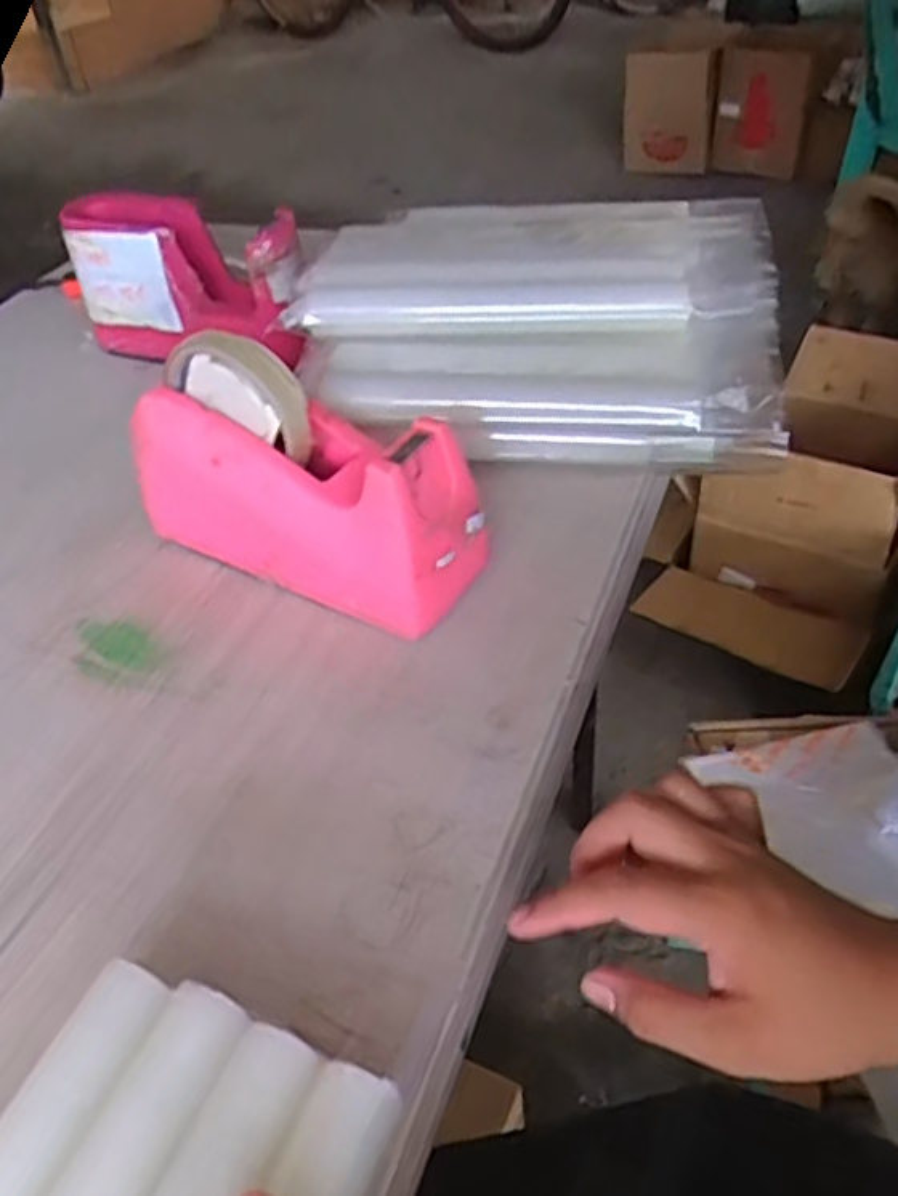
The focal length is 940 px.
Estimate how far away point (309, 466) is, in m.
0.442
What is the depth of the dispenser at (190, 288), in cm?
65.0
